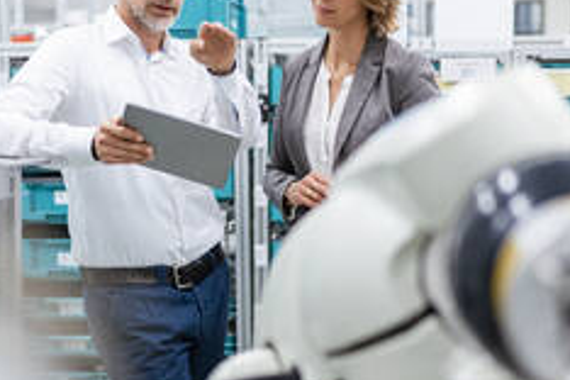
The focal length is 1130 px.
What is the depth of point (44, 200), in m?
3.665
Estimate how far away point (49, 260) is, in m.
2.248
